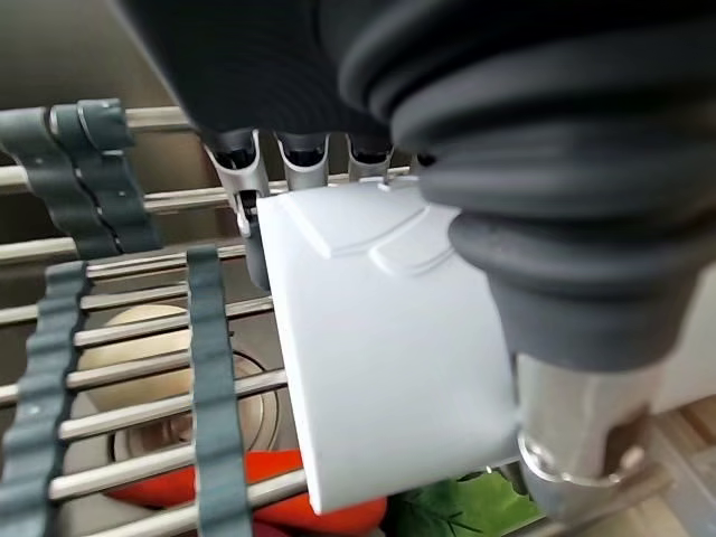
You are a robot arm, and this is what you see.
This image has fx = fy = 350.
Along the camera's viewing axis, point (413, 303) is 69mm out.
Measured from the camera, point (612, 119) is 44mm away.
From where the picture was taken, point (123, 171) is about 115mm away.
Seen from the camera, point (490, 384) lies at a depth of 72mm.
